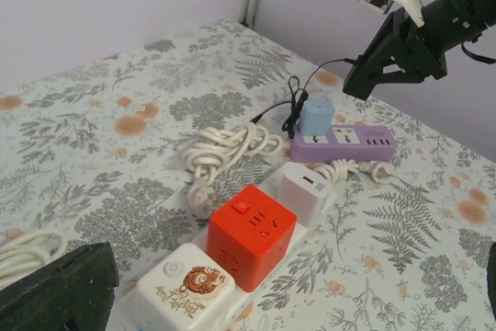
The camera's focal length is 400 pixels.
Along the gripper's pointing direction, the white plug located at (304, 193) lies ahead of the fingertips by 268 mm.
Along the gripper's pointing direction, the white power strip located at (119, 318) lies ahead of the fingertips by 149 mm.
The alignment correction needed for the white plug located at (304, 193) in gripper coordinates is 8 mm right and 171 mm down.
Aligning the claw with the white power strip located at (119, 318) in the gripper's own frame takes 143 mm left and 211 mm down.
